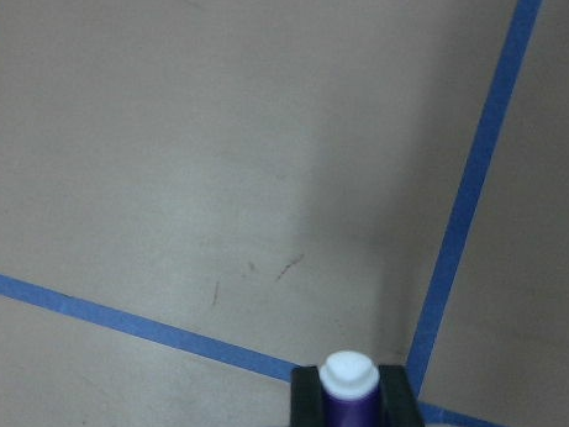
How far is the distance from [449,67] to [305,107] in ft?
0.22

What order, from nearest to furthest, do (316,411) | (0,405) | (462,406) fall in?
(316,411) → (462,406) → (0,405)

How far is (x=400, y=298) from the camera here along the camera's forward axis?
26.6cm

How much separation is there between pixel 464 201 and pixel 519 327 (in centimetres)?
6.4

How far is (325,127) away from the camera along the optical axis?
0.26 metres

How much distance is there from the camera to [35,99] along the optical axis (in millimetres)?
271

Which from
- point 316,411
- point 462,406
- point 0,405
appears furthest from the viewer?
point 0,405

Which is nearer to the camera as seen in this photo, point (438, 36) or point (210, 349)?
point (438, 36)

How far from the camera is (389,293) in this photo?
266mm

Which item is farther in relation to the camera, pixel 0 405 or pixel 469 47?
pixel 0 405

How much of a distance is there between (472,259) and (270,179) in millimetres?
99

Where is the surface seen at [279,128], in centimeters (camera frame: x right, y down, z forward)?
(-0.2, -3.9, 26.1)

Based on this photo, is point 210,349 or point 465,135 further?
point 210,349

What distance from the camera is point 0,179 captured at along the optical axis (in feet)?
0.91

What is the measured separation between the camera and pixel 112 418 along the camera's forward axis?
28.9cm

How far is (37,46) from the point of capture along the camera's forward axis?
0.27 m

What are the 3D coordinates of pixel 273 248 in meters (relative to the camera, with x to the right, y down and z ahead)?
(-0.005, 0.016, 0.269)

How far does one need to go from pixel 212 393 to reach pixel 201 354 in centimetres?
2.0

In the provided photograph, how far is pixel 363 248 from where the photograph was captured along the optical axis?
264mm

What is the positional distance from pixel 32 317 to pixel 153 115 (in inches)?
4.60

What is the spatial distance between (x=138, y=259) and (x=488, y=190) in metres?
0.17

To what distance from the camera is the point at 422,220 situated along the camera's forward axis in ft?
0.85

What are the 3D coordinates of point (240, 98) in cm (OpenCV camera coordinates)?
(-2.0, -5.3, 26.1)
